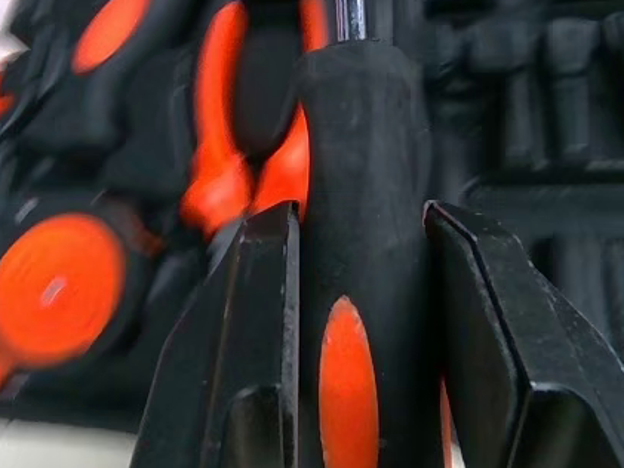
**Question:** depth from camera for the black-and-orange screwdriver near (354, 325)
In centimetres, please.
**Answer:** 7.7 cm

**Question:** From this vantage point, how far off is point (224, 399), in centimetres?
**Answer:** 5.9 cm

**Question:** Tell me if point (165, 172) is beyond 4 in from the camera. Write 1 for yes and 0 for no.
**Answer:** 1

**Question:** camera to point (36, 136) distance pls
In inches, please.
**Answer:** 7.6 in

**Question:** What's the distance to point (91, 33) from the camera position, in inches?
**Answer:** 8.1 in

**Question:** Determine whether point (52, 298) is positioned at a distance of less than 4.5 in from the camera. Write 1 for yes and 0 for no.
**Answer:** 0

